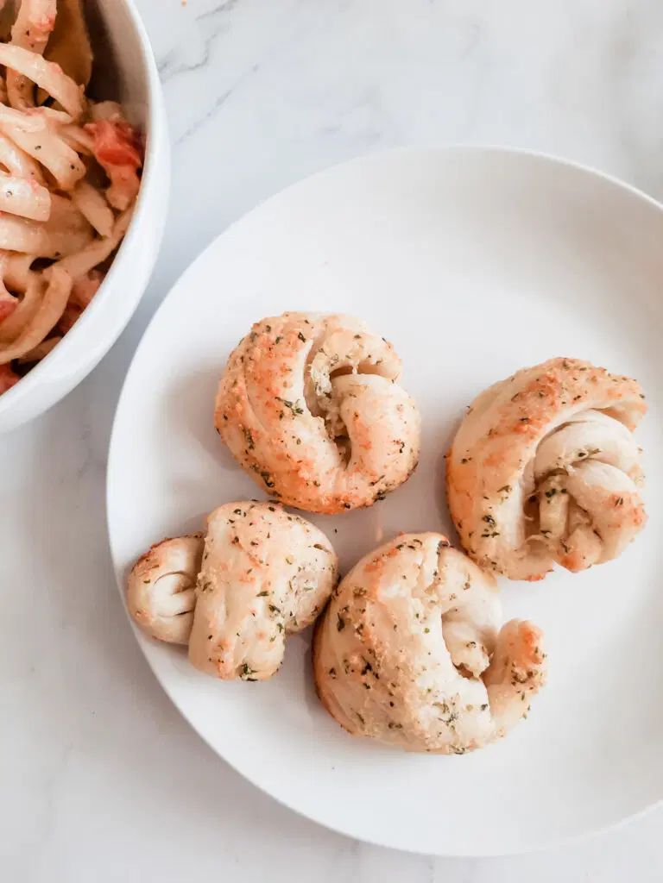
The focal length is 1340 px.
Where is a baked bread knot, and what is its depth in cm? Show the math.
Location: (425, 650)
Opposite edges: (332, 595), (525, 713)
Apparent size = sqrt((525 - 332)**2 + (713 - 595)**2) = 226 px
Real size ~ 6.8 cm
Distance = focal length * real size / apparent size = 1340 * 6.8 / 226 = 40.3 cm
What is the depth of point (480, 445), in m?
0.413
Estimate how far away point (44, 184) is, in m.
0.390
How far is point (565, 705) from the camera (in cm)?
43.8
